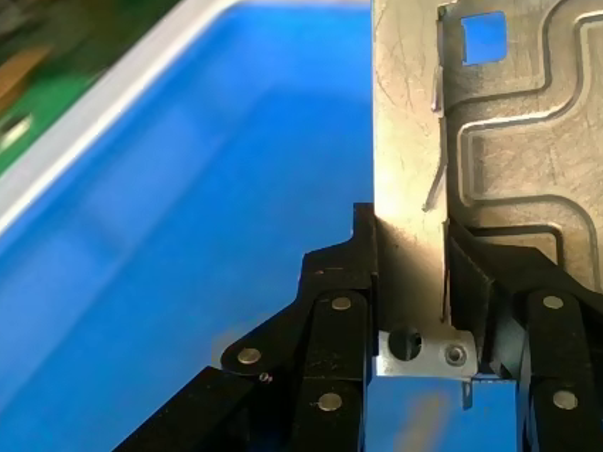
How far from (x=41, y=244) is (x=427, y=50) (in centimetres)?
29.4

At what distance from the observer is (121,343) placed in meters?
0.378

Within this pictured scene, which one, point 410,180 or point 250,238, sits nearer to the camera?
point 410,180

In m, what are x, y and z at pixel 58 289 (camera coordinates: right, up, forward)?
(-0.147, -0.039, 0.394)

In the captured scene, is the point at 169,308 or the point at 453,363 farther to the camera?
the point at 169,308

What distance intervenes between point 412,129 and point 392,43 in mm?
25

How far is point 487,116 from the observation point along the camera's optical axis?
17.4cm

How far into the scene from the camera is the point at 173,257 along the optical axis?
0.412 m

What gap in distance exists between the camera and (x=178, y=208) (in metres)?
0.443

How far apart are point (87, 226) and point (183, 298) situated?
0.079 meters

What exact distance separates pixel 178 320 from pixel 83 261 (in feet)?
0.260

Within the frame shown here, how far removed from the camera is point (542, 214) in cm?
16.5

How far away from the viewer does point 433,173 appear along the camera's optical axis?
0.512 feet

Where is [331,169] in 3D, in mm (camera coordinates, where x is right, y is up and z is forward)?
(21, 39, 418)

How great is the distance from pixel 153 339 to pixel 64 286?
0.071 meters

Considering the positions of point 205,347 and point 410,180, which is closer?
point 410,180

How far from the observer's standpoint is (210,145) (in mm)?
466

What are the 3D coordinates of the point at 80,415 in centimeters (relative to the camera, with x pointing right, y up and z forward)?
(-12.0, -10.4, 35.2)

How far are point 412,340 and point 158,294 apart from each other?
0.871 ft

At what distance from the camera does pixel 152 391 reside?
34.5 centimetres

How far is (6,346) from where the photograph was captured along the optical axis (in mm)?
374
